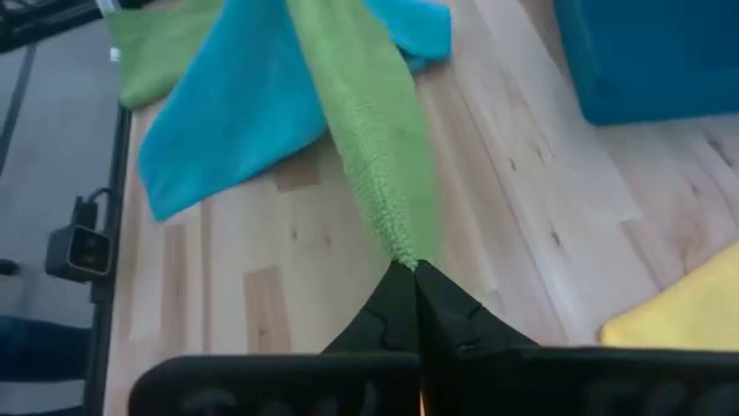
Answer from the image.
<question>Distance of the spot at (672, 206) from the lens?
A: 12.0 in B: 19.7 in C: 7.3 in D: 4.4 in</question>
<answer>A</answer>
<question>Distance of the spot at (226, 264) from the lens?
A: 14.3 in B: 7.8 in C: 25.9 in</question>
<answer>A</answer>
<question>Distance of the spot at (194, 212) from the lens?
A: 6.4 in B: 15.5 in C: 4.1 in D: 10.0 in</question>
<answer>B</answer>
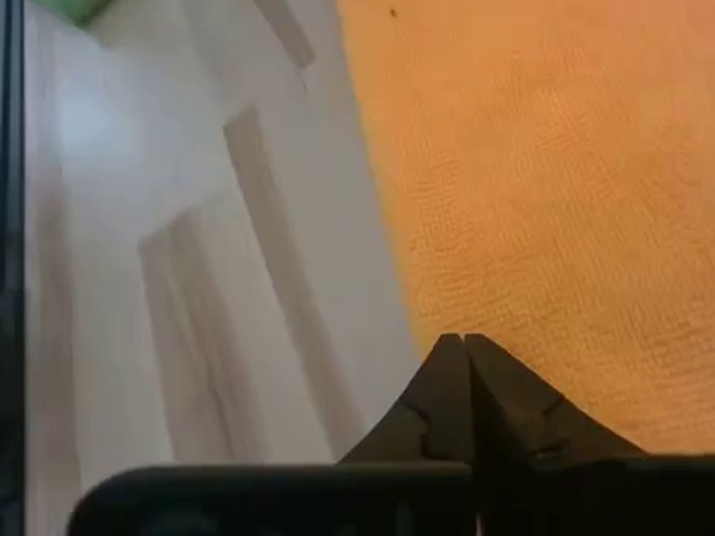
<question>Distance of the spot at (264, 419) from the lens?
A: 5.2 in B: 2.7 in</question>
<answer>A</answer>
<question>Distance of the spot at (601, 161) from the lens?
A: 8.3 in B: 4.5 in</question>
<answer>B</answer>
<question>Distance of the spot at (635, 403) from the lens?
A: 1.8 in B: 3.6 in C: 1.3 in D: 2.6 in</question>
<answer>B</answer>
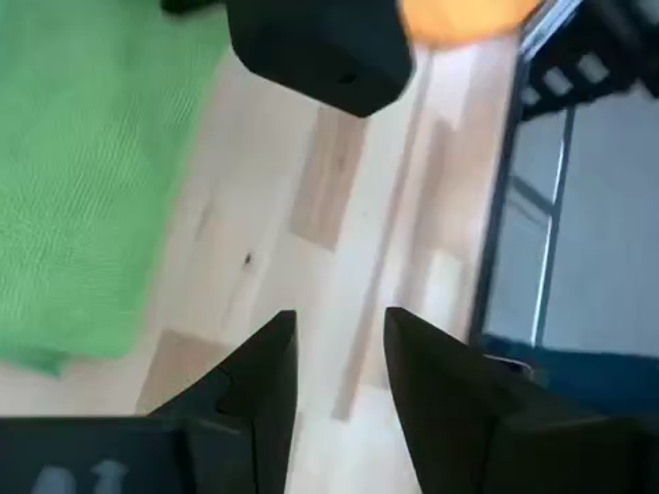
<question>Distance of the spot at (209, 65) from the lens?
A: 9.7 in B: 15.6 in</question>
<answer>A</answer>
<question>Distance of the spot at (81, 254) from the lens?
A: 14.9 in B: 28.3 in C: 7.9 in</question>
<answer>C</answer>
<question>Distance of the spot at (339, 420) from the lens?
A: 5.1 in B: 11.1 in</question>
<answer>B</answer>
